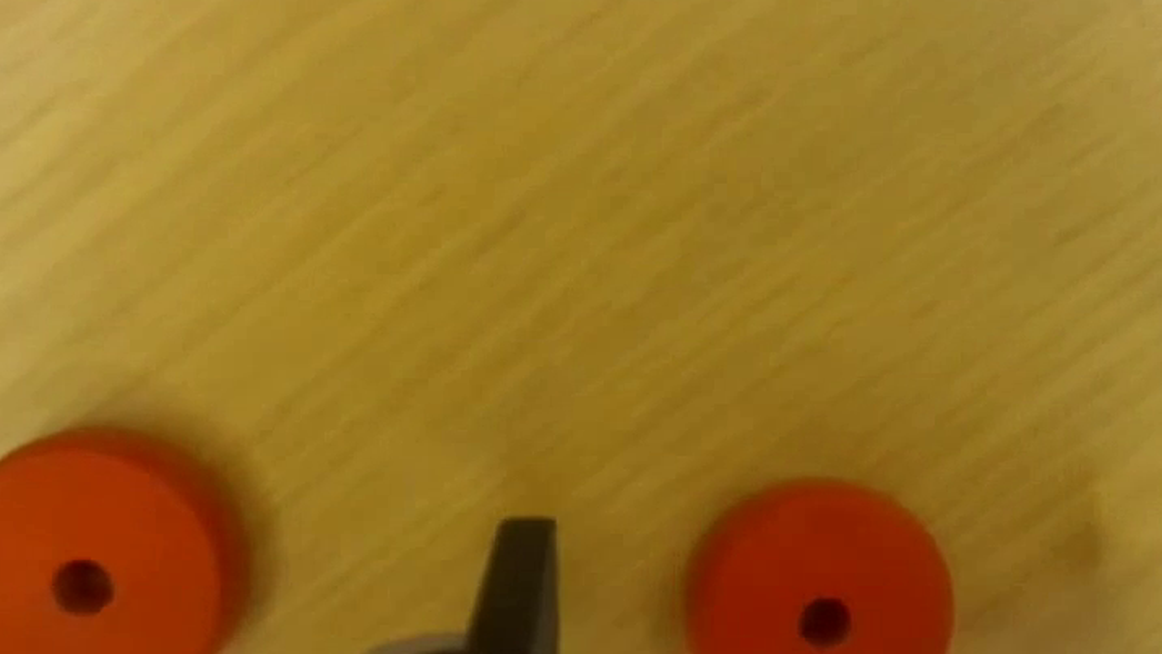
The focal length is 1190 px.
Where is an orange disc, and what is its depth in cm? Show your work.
Location: (818, 607)
Endpoints: (688, 611), (951, 611)
Apparent size = 951 − 688 = 263 px
Physical size ≈ 3.6 cm
Depth = focal length × physical size ÷ apparent size = 1190 × 3.6 ÷ 263 = 16.3 cm
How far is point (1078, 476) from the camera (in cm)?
17.2
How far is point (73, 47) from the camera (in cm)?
15.0
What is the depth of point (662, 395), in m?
0.165
